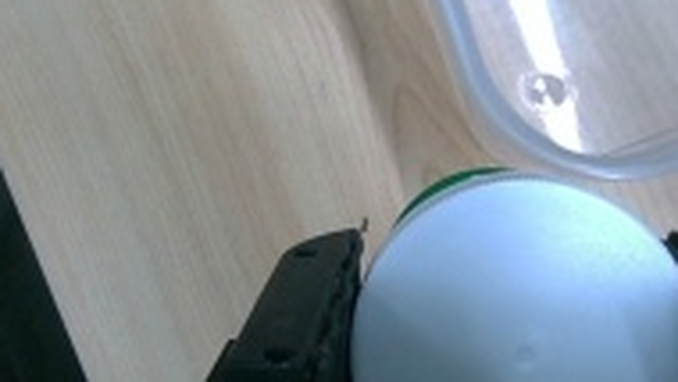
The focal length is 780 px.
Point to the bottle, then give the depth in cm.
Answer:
[519, 326], 8.1 cm

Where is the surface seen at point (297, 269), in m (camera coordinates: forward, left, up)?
(0.094, 0.005, -0.009)

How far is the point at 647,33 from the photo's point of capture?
254mm

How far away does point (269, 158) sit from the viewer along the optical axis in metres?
0.267

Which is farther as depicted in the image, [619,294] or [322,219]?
[322,219]

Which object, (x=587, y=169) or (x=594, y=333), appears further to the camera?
(x=587, y=169)

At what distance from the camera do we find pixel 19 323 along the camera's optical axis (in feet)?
1.146

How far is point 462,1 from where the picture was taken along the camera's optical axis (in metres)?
0.261

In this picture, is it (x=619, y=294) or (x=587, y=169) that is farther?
(x=587, y=169)

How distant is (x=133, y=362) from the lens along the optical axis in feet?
0.884

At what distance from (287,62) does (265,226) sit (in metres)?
0.055

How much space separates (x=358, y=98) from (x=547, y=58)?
6.5cm

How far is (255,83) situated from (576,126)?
10.9 cm

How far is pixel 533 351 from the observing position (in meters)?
0.081

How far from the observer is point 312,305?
0.084 m

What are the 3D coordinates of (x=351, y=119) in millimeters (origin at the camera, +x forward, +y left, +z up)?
(264, -5, 24)

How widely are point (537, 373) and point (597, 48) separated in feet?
0.651

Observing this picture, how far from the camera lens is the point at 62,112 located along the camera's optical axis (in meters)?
0.275
